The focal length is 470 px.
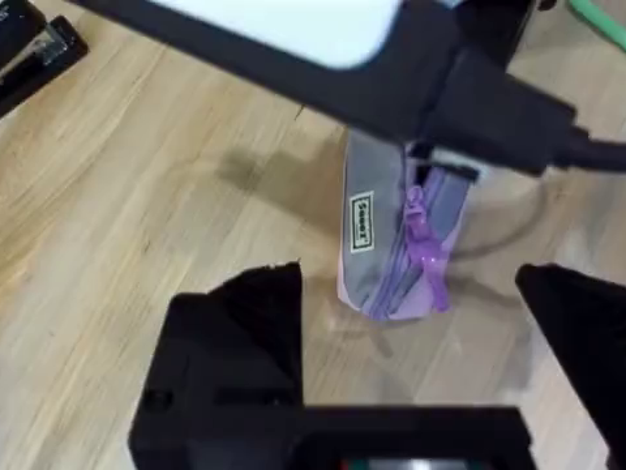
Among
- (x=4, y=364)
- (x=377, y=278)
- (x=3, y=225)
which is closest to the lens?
(x=377, y=278)

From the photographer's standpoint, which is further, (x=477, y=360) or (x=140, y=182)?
(x=140, y=182)

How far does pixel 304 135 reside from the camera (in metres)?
0.392

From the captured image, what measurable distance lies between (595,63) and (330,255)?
0.260 metres

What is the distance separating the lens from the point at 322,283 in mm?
366

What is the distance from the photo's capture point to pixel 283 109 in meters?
0.399

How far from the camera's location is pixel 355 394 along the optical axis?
1.143 ft

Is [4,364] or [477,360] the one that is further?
[4,364]

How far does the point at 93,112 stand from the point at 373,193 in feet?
0.881

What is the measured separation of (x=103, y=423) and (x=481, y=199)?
33.8cm

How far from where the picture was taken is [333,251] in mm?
371

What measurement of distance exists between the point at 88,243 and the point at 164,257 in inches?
2.69

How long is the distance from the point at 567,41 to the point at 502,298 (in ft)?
0.710

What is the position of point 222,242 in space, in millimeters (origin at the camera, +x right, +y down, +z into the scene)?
(-73, 6, 380)

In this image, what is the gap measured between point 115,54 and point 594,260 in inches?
16.94

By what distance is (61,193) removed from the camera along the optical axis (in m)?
0.401

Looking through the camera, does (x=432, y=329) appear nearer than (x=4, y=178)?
Yes

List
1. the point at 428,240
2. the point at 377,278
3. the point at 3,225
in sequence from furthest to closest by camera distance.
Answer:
the point at 3,225
the point at 377,278
the point at 428,240

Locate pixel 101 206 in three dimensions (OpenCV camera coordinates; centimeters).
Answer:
(-17.8, -2.3, 39.6)

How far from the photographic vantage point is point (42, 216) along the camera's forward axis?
15.70 inches

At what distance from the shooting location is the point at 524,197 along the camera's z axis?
1.203ft

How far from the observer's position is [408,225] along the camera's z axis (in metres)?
0.279

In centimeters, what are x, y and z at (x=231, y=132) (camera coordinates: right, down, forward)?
(-6.9, -8.6, 39.9)
